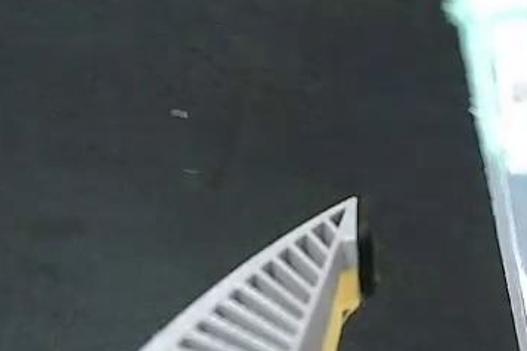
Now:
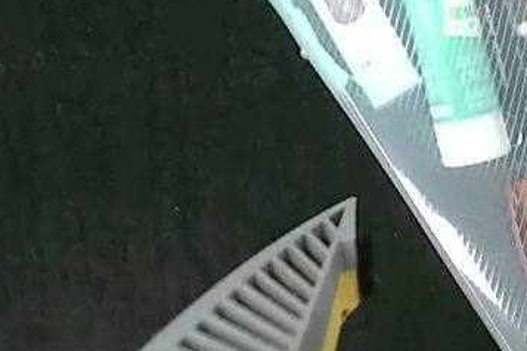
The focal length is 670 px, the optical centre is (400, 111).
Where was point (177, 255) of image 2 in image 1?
hidden
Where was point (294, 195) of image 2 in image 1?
[436, 214]
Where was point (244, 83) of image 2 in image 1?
[418, 118]
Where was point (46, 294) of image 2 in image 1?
[224, 246]
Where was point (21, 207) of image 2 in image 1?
[223, 173]
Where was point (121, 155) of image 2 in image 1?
[311, 151]
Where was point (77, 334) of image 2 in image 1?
hidden
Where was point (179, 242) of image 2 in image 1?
hidden
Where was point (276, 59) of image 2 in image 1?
[447, 106]
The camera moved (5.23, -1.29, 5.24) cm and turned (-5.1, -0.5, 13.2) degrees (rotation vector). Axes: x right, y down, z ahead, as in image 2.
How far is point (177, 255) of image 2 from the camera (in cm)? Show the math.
Match in image 1: hidden, so can't triangulate
Depth by eye: about 19.8 cm
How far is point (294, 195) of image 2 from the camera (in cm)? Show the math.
Match in image 1: (436, 214)
Lens distortion: small
Without the rotation = (436, 214) rotated by (5.1, 0.5, -13.2) degrees = (457, 143)
Disparity in x = 457 - 294 = 163 px
Pixels from centre = 457 - 400 = 57 px
Depth = (focal length * move right - pixels from centre * move ahead) / disparity = (670 * 5.23 - 57 * 5.24) / 163 = (3504.1 - 298.68) / 163 = 3205.42 / 163 = 19.7 cm
